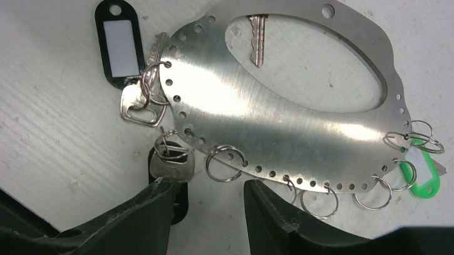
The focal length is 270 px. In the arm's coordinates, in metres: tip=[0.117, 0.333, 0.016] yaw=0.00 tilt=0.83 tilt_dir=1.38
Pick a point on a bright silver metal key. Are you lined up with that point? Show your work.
Bright silver metal key: at (257, 19)
Where the gripper would land if it went straight down: (203, 178)
Offset right in the image: about 0.032 m
Offset up in the image: about 0.096 m
Image right, in the arm's axes = (cos(yaw), sin(yaw)) = (cos(0.00), sin(0.00)) = (1.000, 0.000)
Image up, in the arm's axes = (-sin(yaw), cos(yaw)) = (0.000, 1.000)
Move = offset right * image right + offset up * image up = 0.032 * (1.000, 0.000) + 0.096 * (0.000, 1.000) = (0.032, 0.096) m
Goal = tip + move = (0.117, 0.333) + (0.032, 0.096) = (0.149, 0.429) m
Length of the move = sqrt(0.032^2 + 0.096^2) = 0.101 m
Lined up (within 0.02 m)? 0.101 >= 0.02, so no
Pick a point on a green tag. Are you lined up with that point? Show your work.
Green tag: at (424, 189)
Where the gripper would land if it went straight down: (203, 178)
Offset right in the image: about 0.161 m
Offset up in the image: about -0.013 m
Image right, in the arm's axes = (cos(yaw), sin(yaw)) = (cos(0.00), sin(0.00)) = (1.000, 0.000)
Image up, in the arm's axes = (-sin(yaw), cos(yaw)) = (0.000, 1.000)
Move = offset right * image right + offset up * image up = 0.161 * (1.000, 0.000) + (-0.013) * (0.000, 1.000) = (0.161, -0.013) m
Goal = tip + move = (0.117, 0.333) + (0.161, -0.013) = (0.278, 0.320) m
Length of the move = sqrt(0.161^2 + (-0.013)^2) = 0.162 m
Lined up (within 0.02 m)? 0.162 >= 0.02, so no
